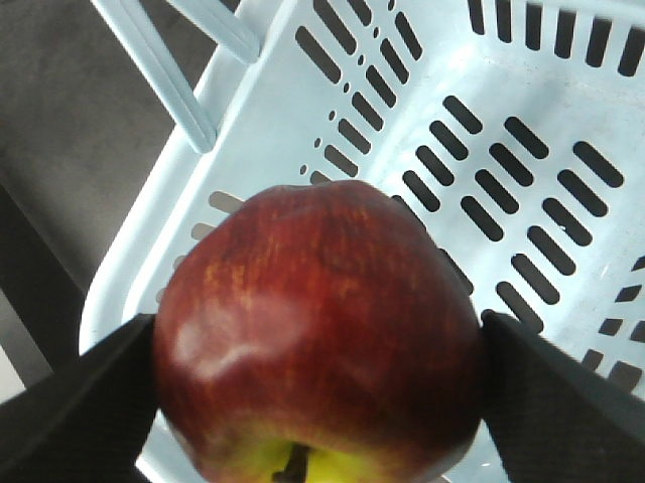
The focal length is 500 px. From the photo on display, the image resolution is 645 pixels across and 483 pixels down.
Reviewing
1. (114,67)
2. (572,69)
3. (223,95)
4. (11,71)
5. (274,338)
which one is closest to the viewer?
(274,338)

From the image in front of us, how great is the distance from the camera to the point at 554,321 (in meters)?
0.285

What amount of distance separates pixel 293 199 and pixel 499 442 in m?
0.069

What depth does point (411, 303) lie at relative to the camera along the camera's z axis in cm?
9.2

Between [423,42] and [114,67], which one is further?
[114,67]

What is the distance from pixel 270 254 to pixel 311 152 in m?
0.177

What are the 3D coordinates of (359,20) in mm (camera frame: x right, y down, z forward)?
(18, -103, 247)

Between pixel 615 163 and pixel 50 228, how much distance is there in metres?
0.437

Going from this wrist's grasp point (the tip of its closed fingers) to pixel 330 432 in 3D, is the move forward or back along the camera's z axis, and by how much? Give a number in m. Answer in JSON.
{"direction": "back", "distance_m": 0.032}

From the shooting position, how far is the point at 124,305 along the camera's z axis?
0.213 meters

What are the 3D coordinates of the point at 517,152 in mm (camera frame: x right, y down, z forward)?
(115, -45, 294)

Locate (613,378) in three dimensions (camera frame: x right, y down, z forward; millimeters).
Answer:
(130, 68, 224)

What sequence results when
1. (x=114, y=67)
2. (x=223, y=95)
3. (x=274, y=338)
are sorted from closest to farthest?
(x=274, y=338), (x=223, y=95), (x=114, y=67)

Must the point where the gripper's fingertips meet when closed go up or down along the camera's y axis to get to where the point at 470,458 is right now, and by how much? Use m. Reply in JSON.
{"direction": "down", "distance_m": 0.088}

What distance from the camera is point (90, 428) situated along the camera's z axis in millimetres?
82

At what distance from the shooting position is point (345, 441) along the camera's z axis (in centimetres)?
9.0

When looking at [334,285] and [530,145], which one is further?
[530,145]

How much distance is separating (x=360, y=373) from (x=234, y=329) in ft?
0.078

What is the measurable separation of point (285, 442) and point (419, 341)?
0.108ft

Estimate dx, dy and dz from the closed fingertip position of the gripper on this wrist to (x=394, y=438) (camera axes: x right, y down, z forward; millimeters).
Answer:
(13, 8, -30)

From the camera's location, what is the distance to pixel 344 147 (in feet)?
0.970

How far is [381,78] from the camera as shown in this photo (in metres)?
0.288

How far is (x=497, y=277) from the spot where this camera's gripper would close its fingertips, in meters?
0.205

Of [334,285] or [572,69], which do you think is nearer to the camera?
[334,285]

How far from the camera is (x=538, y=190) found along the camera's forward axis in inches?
11.38

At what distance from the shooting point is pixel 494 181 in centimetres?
29.9
